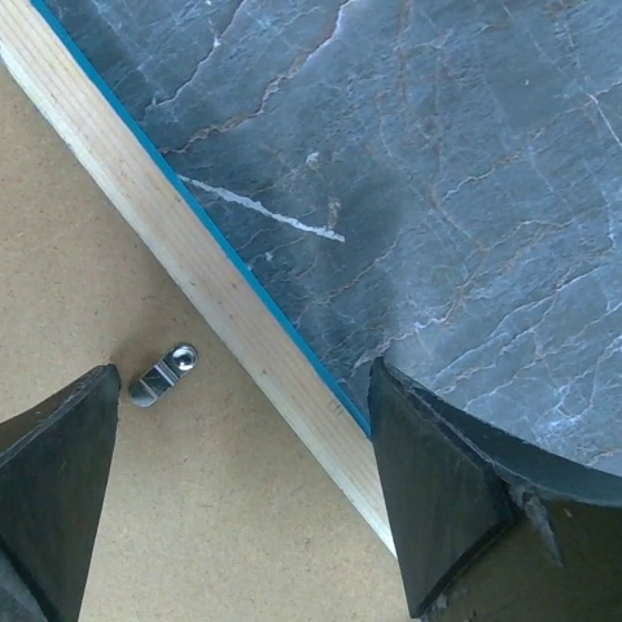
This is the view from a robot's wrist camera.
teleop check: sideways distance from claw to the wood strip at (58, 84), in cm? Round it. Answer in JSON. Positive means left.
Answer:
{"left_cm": 5}
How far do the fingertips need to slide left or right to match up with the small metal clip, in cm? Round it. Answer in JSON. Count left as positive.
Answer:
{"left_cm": 2}
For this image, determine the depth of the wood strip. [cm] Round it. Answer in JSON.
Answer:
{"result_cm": 14}
